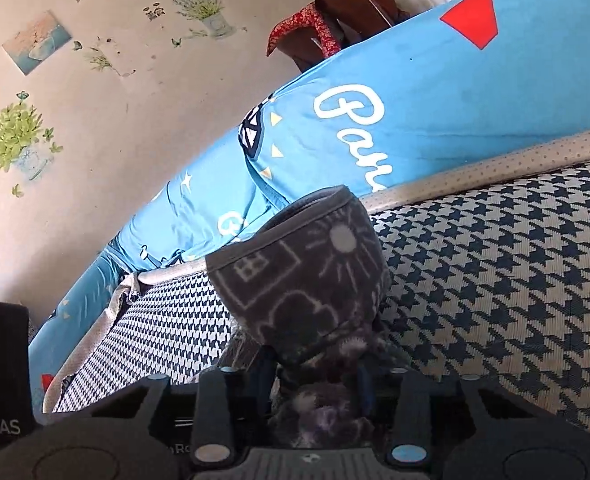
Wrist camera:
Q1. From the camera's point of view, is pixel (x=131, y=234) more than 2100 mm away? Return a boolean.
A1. false

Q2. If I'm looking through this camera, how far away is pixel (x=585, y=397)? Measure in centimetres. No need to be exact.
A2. 10

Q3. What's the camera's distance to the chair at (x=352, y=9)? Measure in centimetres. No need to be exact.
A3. 117

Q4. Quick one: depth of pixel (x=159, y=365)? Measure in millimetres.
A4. 461

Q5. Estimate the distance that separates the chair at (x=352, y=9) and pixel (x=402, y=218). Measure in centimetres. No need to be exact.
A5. 130

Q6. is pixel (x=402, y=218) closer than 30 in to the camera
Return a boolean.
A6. true

